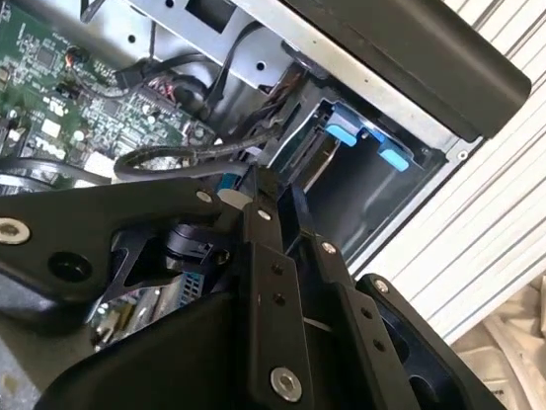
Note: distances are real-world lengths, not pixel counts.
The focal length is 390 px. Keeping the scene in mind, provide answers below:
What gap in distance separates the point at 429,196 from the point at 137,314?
27.9 cm

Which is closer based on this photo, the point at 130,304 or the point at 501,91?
the point at 501,91

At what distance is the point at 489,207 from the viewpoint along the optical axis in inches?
15.70

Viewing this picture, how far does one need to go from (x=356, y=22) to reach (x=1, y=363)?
6.27 inches

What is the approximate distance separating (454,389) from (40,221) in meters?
0.094

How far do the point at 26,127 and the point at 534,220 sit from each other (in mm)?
491

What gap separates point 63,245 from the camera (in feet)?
0.228

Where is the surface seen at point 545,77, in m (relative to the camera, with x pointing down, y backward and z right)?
(-0.109, -0.340, 0.232)

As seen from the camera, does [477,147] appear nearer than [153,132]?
Yes

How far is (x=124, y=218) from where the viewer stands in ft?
0.276

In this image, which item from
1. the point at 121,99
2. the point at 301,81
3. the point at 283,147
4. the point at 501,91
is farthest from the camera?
the point at 121,99

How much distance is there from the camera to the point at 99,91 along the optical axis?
310mm

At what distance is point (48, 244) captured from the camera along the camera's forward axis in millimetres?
68

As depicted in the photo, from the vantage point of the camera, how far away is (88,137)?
0.327 metres

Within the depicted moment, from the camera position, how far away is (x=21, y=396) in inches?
2.27

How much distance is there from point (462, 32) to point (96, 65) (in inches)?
10.18

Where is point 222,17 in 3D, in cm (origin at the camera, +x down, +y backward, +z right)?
(-10.6, -22.0, -2.8)

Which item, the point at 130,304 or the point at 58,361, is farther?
the point at 130,304

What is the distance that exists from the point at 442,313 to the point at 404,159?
341 mm

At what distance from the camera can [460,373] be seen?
0.300ft

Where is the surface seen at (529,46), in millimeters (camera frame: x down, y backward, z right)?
(-130, -329, 212)

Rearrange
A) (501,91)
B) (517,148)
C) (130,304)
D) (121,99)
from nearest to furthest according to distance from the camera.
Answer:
(501,91)
(121,99)
(517,148)
(130,304)

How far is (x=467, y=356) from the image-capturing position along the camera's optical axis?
68.0cm
